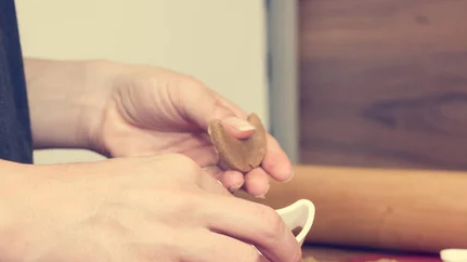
viewer distance to the piece of dough in hand at column 240, row 147 (centimetres)	69
viewer distance to the white plastic cookie cutter at column 292, row 221 (centimetres)	67
object width the piece of dough in hand at column 240, row 147 (centimetres)	3
